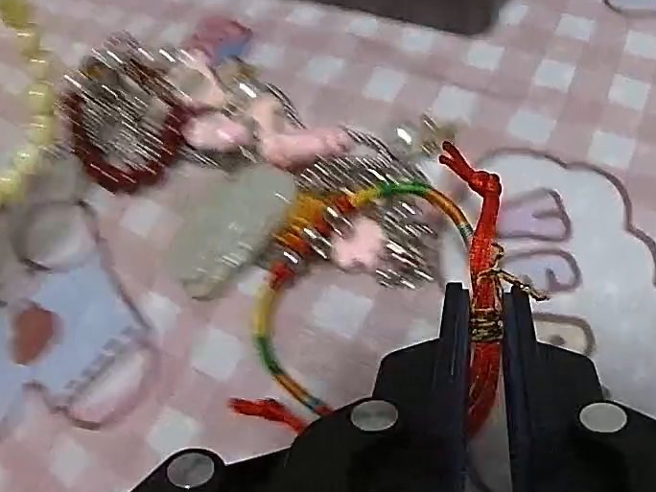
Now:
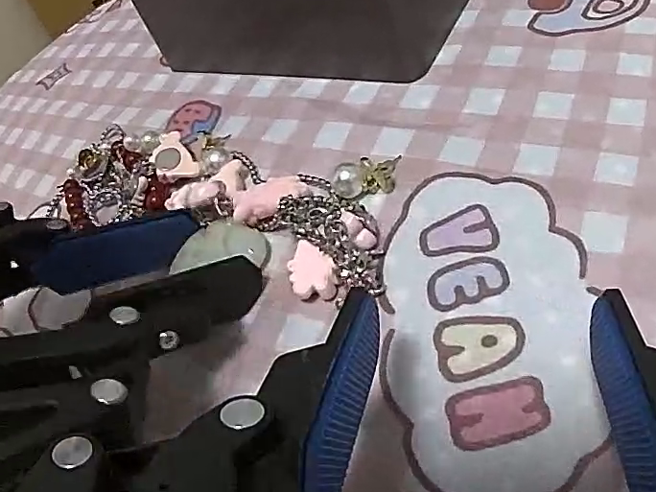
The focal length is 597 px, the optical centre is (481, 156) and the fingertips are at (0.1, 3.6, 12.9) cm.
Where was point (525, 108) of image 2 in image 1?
[598, 90]
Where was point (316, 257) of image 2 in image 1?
[360, 223]
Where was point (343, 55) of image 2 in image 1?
out of view
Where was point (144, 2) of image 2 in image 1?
out of view
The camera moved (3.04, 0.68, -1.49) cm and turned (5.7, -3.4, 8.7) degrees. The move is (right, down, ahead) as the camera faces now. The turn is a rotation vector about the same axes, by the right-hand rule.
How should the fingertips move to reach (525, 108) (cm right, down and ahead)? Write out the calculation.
Same point in image 1: (598, 90)
Lens distortion: small
With the camera's turn undone = (598, 90) rotated by (-5.7, 3.4, -8.7) degrees = (627, 129)
Shift in x = 627 - 525 = 102 px
Pixels from centre = 627 - 481 = 146 px
Depth = (focal length · move right - pixels from centre · move ahead) / shift = (597 · 3.04 - 146 · (-1.49)) / 102 = (1814.88 - (-217.54)) / 102 = 2032.42 / 102 = 19.9 cm
Right of the camera = (x - centre x) · depth / focal length = (525 - 481) · 19.9 / 597 = 1.5 cm
Down from the camera = (y - centre y) · depth / focal length = (108 - 156) · 19.9 / 597 = -1.6 cm
From the fingertips = (right, down, depth) - fingertips = (1.5, -1.6, 19.9) - (0.1, 3.6, 12.9) = (1.4, -5.2, 7.0) cm
Would the fingertips close on that exact spot? no
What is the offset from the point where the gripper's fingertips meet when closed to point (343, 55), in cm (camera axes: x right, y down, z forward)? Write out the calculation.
Same point in image 1: out of view, so can't triangulate
Estimated depth ≈ 21.3 cm
Right of the camera ≈ -5.1 cm
Down from the camera ≈ -3.7 cm
From the fingertips = (right, down, depth) - fingertips = (-5.1, -3.7, 21.3) - (0.1, 3.6, 12.9) = (-5.2, -7.3, 8.4) cm
Would the fingertips close on that exact spot? no
